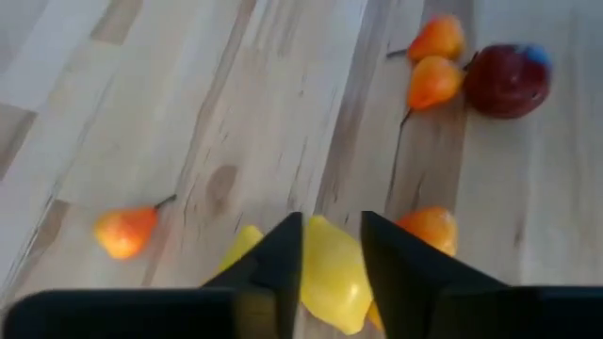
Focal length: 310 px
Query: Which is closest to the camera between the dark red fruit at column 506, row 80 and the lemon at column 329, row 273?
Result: the lemon
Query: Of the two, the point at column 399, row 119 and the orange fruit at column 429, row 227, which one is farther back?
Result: the point at column 399, row 119
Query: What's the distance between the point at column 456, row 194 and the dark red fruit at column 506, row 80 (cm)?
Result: 7.5 cm
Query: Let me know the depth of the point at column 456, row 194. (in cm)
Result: 19.8 cm
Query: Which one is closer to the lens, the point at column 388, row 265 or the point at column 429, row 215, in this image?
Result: the point at column 388, row 265
